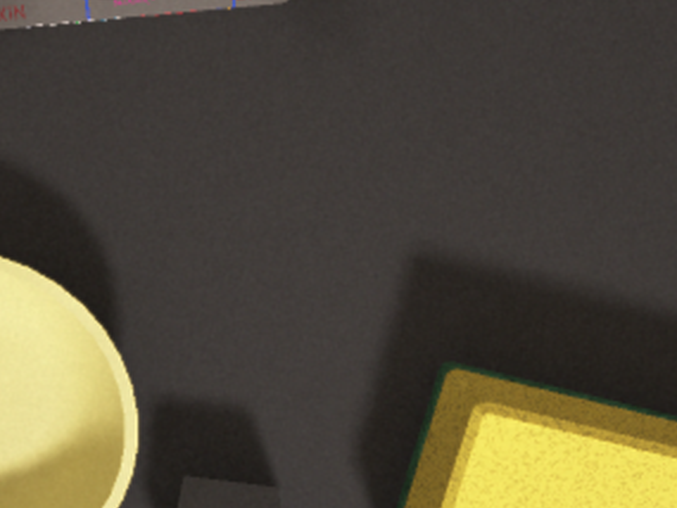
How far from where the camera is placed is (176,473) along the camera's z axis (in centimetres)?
20.7

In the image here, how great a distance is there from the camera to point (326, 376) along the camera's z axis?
0.682ft

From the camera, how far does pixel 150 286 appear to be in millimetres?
199

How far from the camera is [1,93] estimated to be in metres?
0.188

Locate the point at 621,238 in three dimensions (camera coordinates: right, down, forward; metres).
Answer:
(0.072, -0.003, 0.211)

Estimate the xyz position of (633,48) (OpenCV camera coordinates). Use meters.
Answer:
(0.071, -0.050, 0.204)

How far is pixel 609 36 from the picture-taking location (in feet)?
0.665

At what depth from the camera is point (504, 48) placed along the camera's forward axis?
20.0 centimetres

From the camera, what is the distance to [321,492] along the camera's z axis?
21.3 centimetres

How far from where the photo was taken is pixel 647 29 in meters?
0.203
